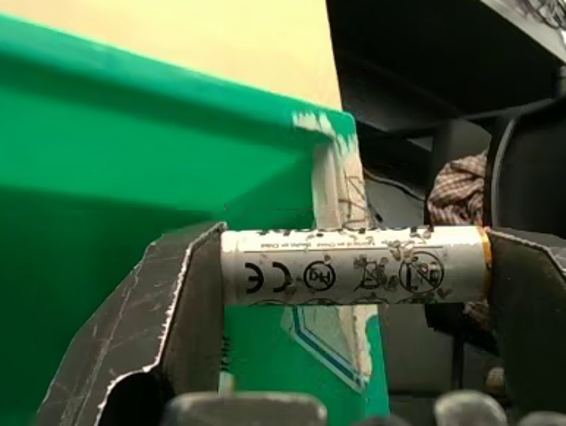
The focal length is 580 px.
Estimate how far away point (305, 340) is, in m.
0.20
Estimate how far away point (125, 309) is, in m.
0.07
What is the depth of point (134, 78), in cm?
14.8
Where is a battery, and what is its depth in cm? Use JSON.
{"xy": [354, 266], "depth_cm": 10.2}
